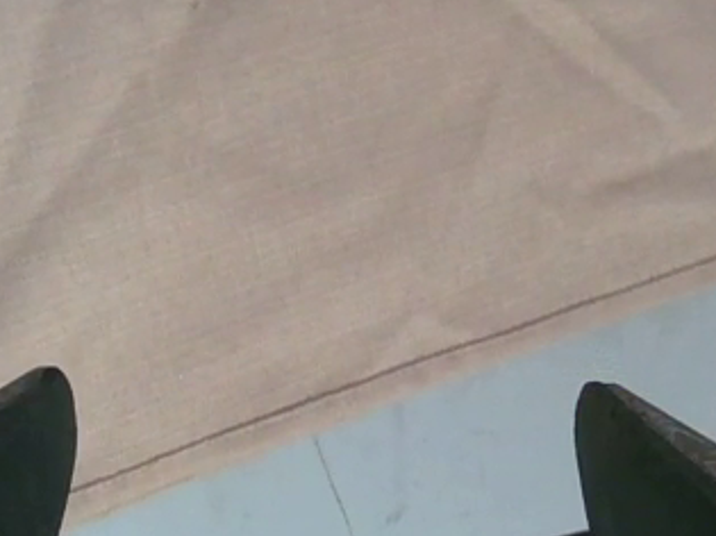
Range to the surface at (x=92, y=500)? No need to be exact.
It's about 12 inches away.
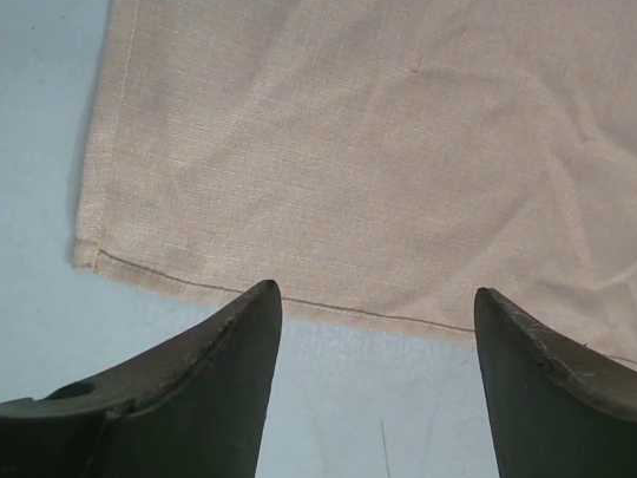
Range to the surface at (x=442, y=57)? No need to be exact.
It's about 10 inches away.
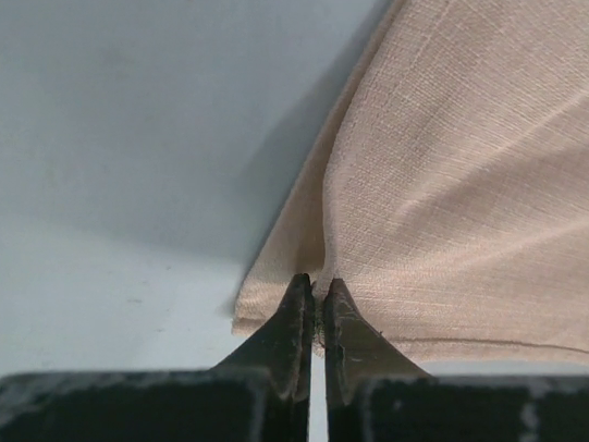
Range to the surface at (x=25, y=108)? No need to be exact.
It's about 4 inches away.
